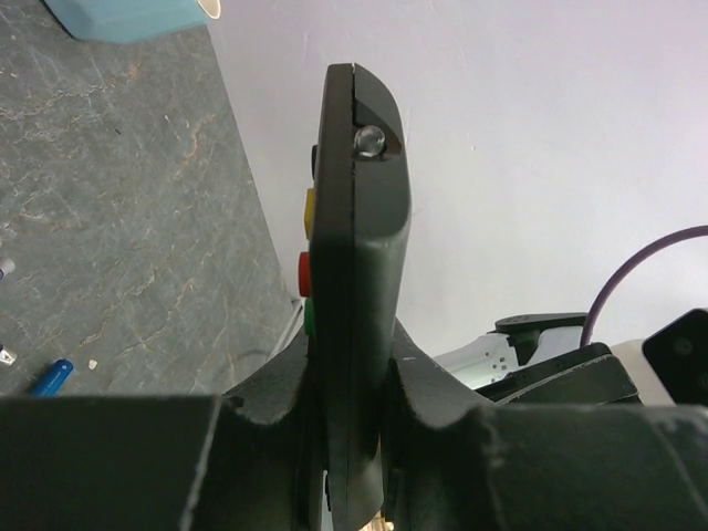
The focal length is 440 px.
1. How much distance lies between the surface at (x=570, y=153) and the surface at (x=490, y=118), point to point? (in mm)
About 148 mm apart.
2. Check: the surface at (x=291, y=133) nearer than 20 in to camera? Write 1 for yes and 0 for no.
0
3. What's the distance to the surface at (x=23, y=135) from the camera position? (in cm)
27.4 cm.
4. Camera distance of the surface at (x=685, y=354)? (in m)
Estimated at 0.208 m.
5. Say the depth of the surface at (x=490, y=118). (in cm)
I'd say 70.8 cm.
